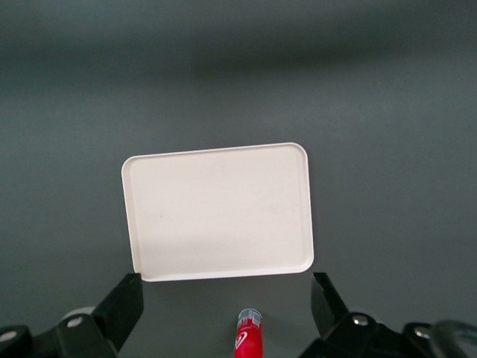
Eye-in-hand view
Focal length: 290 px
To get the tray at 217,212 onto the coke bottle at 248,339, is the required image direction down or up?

Down.

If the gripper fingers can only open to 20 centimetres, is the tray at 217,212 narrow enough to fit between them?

No.

